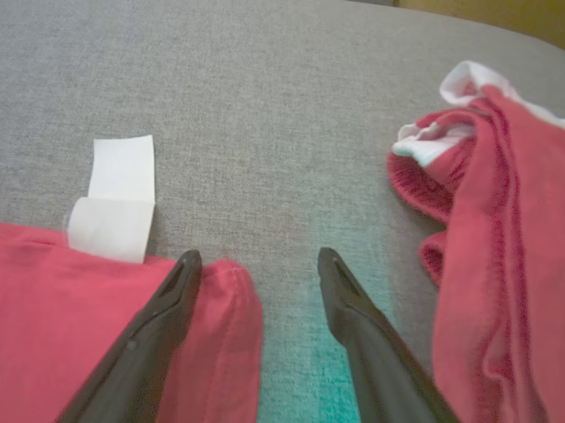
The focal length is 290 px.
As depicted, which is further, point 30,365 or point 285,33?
point 285,33

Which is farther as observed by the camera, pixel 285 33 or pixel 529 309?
pixel 285 33

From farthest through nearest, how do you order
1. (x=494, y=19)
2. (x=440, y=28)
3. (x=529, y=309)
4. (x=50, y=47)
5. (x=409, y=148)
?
(x=494, y=19) > (x=440, y=28) > (x=50, y=47) > (x=409, y=148) > (x=529, y=309)

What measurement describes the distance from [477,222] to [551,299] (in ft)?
0.087

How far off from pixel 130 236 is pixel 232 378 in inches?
2.34

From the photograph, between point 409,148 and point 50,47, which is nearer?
point 409,148

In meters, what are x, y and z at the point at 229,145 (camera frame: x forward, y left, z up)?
(0.135, 0.025, 0.030)

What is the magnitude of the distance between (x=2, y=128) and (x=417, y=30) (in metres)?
0.264

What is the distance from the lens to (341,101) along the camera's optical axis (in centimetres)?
16.3

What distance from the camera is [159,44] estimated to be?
164 mm

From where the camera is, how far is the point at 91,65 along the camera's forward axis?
14.7cm

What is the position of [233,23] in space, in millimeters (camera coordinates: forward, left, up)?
(188, 31, 119)

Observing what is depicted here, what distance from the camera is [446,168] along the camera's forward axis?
109 millimetres

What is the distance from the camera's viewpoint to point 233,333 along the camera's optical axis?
92 mm

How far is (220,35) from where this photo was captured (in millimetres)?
178

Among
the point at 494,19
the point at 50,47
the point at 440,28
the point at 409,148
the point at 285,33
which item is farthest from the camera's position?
the point at 494,19

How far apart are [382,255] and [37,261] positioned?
0.131 meters

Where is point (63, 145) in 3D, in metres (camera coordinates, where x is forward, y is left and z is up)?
(0.119, 0.096, 0.029)

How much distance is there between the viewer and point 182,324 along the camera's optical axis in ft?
0.255

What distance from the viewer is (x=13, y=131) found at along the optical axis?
4.67 inches

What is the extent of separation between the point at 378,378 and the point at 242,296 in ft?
0.158

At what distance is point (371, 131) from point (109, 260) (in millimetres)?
134

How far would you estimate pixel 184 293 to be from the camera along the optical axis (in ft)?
0.267
